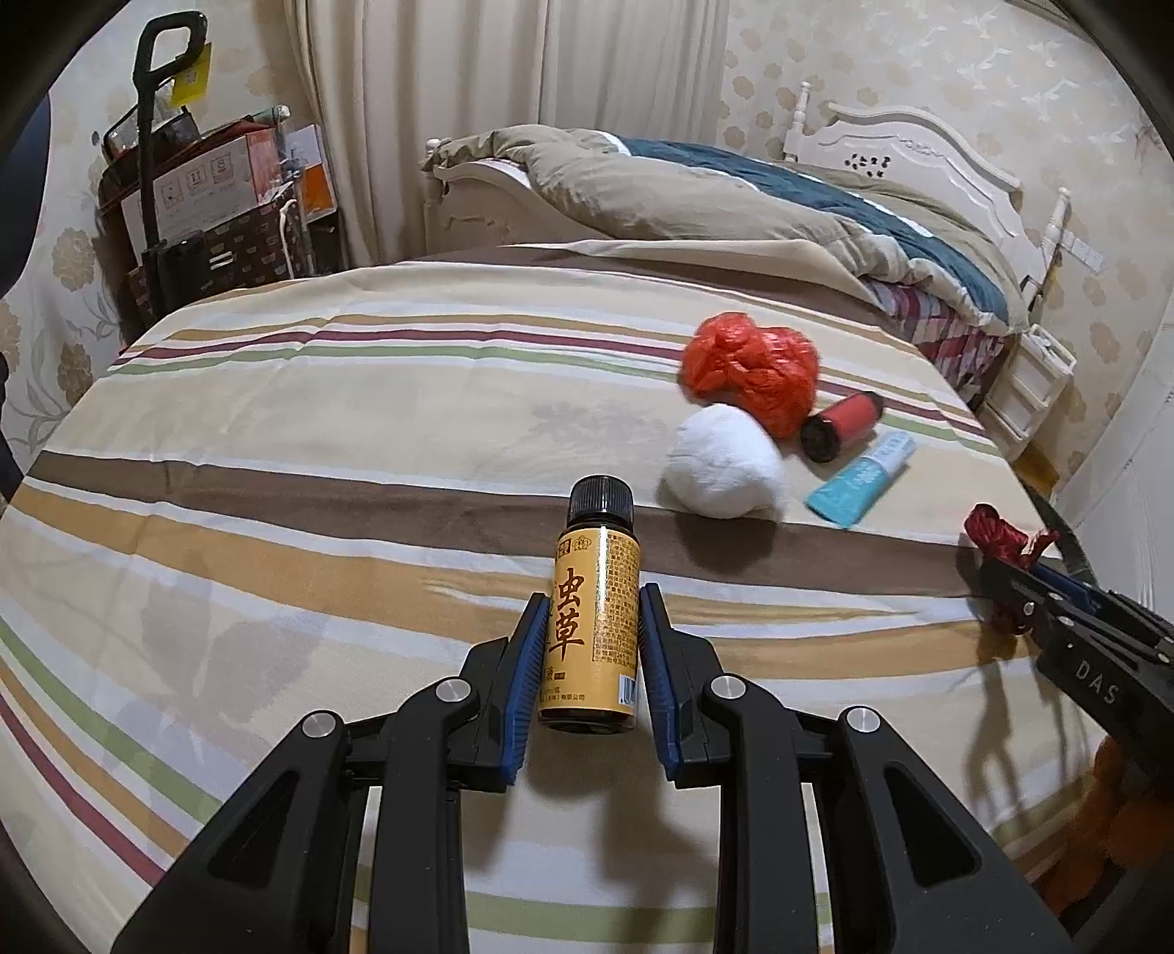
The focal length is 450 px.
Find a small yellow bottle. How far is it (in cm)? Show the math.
Location: (593, 624)
Edges: (551, 601), (638, 606)
Size in the image = √((638 - 551)² + (606 - 601)²) = 87 px
True size ≈ 2.1 cm
Depth = focal length · true size / size in the image = 450 · 2.1 / 87 = 10.9 cm
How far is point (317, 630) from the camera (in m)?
0.124
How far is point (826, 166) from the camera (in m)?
1.695
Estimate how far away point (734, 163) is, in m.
1.227
